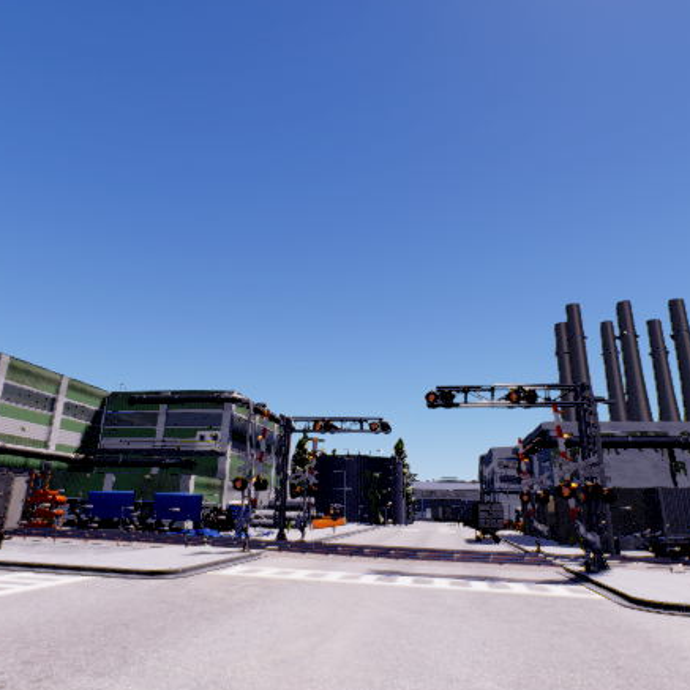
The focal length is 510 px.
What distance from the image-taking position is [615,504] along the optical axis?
4549cm

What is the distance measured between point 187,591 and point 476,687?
10.5 metres

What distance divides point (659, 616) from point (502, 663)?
8027 mm

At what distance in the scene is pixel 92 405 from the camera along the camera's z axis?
5777 centimetres

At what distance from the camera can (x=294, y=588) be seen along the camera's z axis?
16.8 m

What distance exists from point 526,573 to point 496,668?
16388 millimetres

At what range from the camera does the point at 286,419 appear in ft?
124

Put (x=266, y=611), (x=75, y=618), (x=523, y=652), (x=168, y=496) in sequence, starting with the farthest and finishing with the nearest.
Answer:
(x=168, y=496) > (x=266, y=611) > (x=75, y=618) > (x=523, y=652)

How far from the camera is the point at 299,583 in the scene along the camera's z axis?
17.9 meters

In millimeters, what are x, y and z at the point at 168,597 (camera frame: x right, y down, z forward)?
(-5080, 7286, 14256)

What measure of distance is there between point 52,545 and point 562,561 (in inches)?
1113

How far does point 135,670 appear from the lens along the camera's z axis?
26.2 feet

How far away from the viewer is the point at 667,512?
2913cm

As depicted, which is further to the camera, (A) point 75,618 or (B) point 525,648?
(A) point 75,618

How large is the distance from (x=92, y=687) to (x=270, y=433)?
64902mm

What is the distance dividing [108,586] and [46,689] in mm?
9685

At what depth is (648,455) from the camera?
4627 centimetres

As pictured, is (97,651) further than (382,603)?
No

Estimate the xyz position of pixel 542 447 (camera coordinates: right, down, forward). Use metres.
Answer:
(18.34, 9.80, 47.58)

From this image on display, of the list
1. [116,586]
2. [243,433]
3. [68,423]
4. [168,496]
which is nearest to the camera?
[116,586]

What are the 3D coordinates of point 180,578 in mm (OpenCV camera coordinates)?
(-5937, 8484, 17951)

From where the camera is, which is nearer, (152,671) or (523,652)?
(152,671)

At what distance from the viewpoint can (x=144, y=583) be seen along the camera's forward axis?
1659cm
